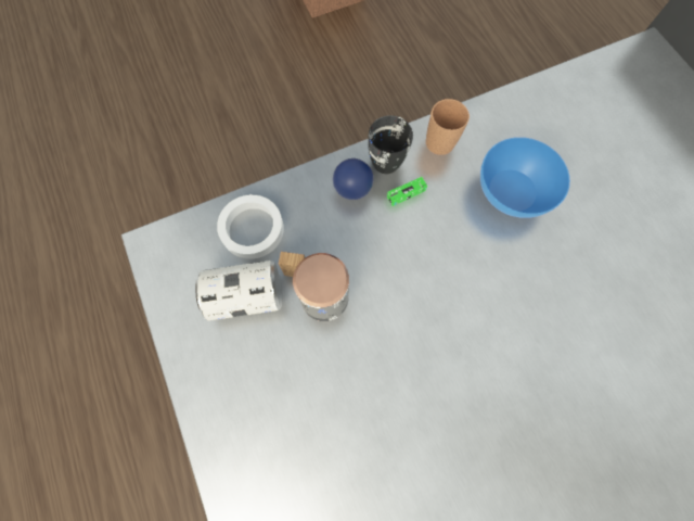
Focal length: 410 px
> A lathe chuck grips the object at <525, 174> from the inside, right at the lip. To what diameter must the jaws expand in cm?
13 cm.
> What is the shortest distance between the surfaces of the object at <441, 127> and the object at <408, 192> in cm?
6 cm.
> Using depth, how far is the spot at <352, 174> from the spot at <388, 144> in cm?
12 cm.
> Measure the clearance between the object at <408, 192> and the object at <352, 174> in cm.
3 cm.
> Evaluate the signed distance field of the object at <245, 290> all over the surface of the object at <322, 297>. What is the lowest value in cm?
3 cm.
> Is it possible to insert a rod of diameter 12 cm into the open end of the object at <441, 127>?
No.
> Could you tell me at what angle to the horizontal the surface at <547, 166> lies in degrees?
62°.
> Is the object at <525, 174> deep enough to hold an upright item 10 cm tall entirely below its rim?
No.
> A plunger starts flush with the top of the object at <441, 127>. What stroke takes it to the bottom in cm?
7 cm.
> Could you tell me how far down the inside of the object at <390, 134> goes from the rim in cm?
8 cm.
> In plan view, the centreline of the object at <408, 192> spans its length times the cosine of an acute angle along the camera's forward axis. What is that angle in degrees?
62°.
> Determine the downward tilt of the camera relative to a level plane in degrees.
71°.
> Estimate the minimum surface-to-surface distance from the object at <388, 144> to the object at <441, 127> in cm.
4 cm.
